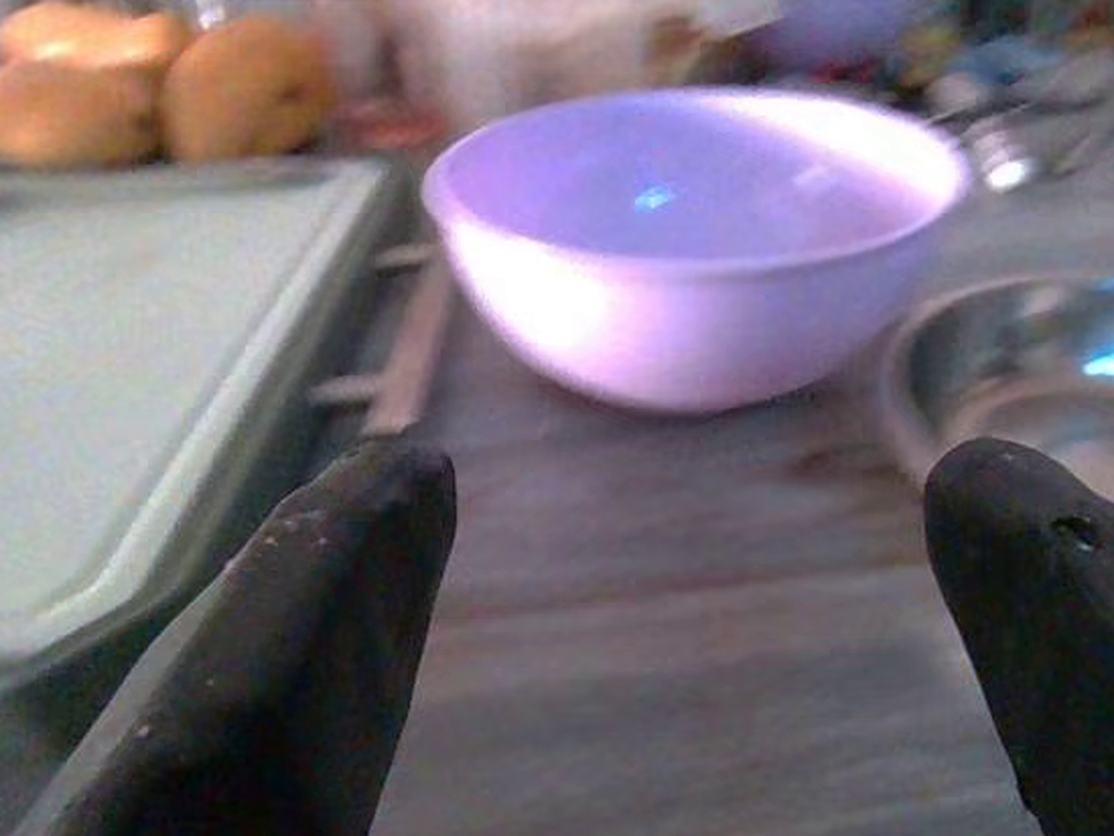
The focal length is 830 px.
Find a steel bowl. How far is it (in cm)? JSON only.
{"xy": [1100, 382], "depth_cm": 21.3}
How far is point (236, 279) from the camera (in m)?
0.266
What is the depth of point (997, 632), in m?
0.082
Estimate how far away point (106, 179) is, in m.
0.343
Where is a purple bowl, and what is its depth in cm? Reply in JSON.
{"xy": [694, 240], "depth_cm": 26.3}
